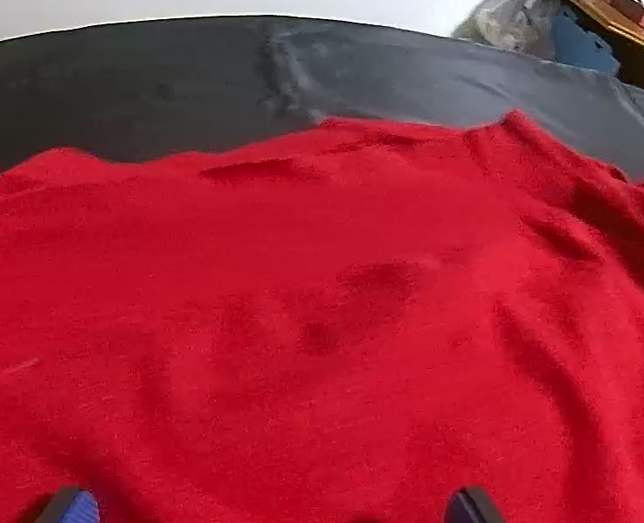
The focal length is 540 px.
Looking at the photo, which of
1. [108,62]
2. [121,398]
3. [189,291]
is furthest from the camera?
[108,62]

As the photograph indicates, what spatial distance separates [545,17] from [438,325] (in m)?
1.53

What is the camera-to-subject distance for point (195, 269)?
0.18m

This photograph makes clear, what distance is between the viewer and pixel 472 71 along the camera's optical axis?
379 millimetres

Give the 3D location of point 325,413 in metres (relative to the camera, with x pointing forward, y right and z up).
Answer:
(0.152, 0.001, -0.043)

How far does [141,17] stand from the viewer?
4.150 feet

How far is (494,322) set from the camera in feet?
0.63

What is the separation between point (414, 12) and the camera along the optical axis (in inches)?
58.05

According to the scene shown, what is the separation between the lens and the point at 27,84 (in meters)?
0.28

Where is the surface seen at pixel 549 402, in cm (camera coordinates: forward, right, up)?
(17.3, 8.1, -4.7)

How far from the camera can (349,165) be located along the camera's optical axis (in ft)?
0.80

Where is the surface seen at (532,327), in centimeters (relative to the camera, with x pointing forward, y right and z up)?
(19.0, 7.9, -2.2)

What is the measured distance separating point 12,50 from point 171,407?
30.1 centimetres

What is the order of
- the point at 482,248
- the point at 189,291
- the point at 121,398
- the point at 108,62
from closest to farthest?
the point at 121,398
the point at 189,291
the point at 482,248
the point at 108,62

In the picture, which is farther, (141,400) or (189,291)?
(189,291)

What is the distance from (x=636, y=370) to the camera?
197 mm

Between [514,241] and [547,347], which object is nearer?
[547,347]

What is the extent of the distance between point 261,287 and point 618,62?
1.45 metres

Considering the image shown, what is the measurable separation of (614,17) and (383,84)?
1277 millimetres

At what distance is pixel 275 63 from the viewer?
0.33 m

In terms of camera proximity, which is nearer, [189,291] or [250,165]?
[189,291]

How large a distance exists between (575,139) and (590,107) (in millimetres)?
76

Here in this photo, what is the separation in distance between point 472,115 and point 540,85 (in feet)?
0.38
